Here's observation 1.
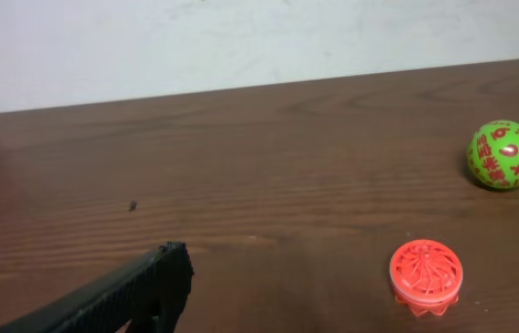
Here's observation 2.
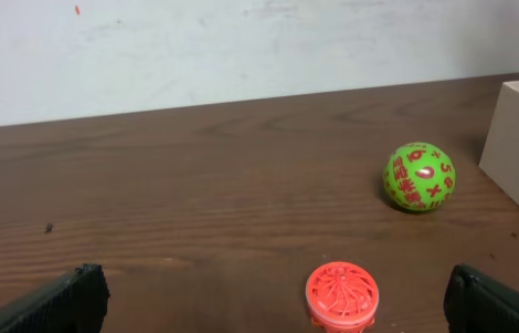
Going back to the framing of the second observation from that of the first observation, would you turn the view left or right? Right
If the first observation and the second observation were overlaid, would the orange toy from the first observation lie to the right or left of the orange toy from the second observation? Right
